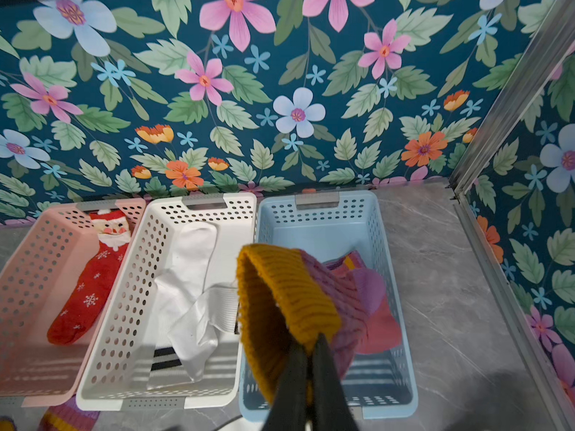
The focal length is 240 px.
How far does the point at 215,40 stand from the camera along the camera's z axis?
313 millimetres

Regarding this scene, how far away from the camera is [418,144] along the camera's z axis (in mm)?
448

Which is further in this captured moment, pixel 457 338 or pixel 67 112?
pixel 67 112

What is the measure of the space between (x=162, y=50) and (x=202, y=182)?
0.806 ft

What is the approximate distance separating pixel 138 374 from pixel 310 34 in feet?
1.757

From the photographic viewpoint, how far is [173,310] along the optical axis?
0.446 metres

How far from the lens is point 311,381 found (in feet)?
0.257

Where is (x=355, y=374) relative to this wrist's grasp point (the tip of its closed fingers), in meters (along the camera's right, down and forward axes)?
(0.097, 0.175, 0.267)

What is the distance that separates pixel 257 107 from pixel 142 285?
0.348 metres

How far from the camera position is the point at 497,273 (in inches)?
16.43

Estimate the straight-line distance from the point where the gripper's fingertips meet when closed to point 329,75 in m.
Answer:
0.349

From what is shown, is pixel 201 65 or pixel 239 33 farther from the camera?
pixel 201 65

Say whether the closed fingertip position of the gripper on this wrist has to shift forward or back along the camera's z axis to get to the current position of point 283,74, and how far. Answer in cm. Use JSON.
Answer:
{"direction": "forward", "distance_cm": 24.9}

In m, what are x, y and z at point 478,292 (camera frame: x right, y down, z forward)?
(0.327, 0.123, 0.395)

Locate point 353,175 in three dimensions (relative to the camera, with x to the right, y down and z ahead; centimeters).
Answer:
(14.4, -8.1, 51.0)

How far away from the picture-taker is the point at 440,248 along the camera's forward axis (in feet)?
1.442

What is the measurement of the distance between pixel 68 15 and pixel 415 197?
59.2cm

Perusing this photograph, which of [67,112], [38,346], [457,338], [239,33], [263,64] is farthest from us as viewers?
[38,346]

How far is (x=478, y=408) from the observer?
324 millimetres

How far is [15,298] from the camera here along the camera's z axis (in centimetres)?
44.2

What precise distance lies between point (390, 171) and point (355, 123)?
0.507ft

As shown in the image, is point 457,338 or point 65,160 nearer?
point 457,338

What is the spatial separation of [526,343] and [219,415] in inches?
18.86

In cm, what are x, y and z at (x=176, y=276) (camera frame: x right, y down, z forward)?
(-20.9, 10.8, 47.7)

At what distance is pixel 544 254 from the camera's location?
363 mm

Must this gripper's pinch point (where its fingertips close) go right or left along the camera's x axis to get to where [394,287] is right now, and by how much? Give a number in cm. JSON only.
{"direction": "right", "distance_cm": 14.8}

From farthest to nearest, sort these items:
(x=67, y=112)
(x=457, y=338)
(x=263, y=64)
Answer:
(x=67, y=112) → (x=457, y=338) → (x=263, y=64)
